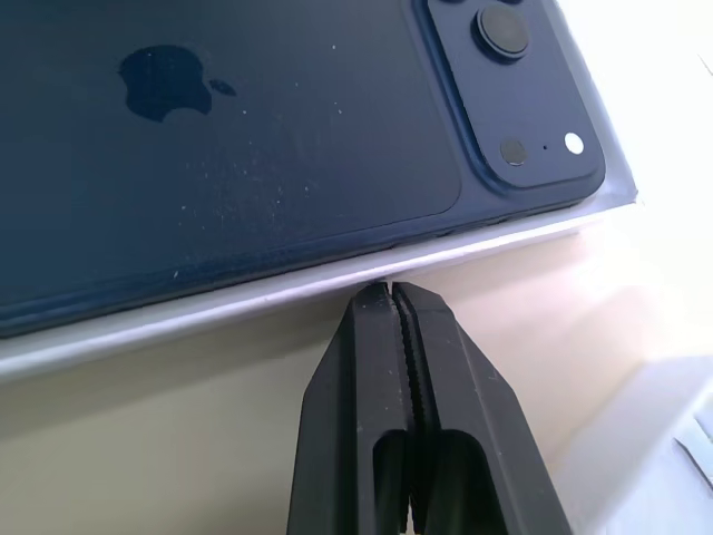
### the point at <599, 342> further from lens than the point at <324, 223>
Yes

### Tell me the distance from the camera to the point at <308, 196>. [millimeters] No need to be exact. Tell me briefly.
About 86 millimeters from the camera.

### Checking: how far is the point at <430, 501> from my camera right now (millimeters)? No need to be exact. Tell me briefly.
Around 61 millimeters.

